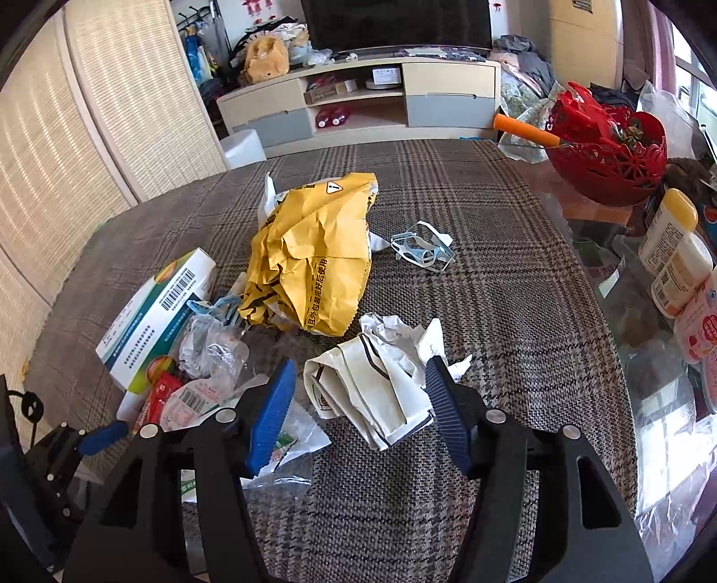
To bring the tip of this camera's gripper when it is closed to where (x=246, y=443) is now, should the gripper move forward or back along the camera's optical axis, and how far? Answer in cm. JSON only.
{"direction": "back", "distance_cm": 6.2}

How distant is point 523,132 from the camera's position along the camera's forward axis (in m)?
0.26

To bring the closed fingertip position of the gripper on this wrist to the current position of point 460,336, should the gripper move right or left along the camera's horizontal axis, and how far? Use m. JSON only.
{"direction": "right", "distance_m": 0.072}

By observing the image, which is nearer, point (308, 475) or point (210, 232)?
point (308, 475)

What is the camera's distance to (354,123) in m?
1.30

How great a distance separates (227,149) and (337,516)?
1345 mm

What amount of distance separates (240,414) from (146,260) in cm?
38.4

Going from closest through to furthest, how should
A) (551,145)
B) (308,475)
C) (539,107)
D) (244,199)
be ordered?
(308,475) < (551,145) < (244,199) < (539,107)

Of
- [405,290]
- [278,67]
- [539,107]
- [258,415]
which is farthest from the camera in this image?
[278,67]

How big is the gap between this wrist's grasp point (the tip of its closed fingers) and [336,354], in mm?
15

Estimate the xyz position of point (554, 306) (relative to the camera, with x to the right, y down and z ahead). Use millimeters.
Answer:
(159, 10, 183)

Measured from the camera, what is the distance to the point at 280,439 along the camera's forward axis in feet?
0.45

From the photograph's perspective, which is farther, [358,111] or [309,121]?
[358,111]

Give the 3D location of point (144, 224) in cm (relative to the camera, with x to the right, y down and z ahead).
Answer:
(-41.5, -13.8, 40.7)

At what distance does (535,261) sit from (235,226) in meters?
0.34

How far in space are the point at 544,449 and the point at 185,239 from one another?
0.42 m

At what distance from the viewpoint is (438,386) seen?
0.327 feet

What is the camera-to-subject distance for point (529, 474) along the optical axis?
0.384 ft

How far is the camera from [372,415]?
0.12 m

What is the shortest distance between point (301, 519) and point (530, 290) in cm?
23.8

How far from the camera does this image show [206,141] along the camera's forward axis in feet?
2.86

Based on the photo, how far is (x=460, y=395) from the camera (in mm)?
86

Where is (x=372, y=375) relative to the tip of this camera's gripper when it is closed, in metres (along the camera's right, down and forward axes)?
(0.006, 0.003, 0.003)

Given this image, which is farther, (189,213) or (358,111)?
(358,111)

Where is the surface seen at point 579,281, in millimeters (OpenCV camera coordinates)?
(197, -12, 187)

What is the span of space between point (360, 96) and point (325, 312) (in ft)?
4.62

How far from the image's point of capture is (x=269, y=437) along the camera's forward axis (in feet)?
0.26
